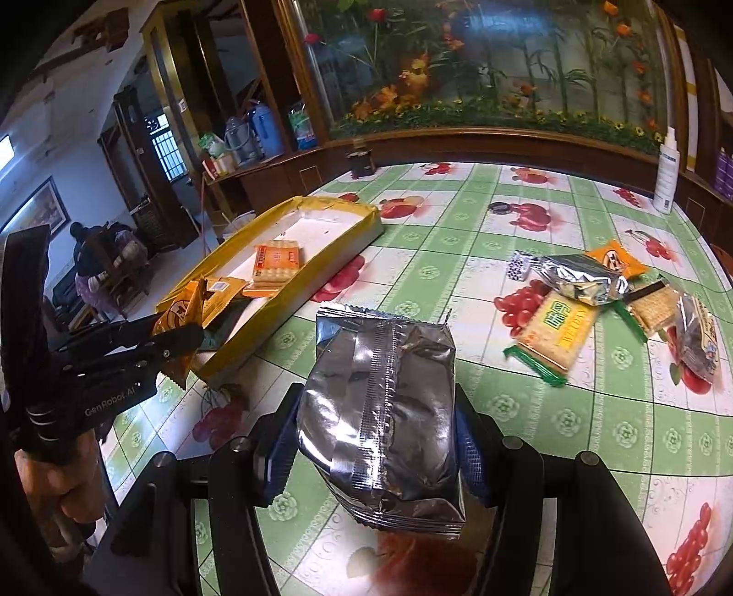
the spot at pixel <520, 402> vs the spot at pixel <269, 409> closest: spot at pixel <520, 402>
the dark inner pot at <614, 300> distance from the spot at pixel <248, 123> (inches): no dark inner pot in view
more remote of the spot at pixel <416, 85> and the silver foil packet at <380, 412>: spot at pixel <416, 85>
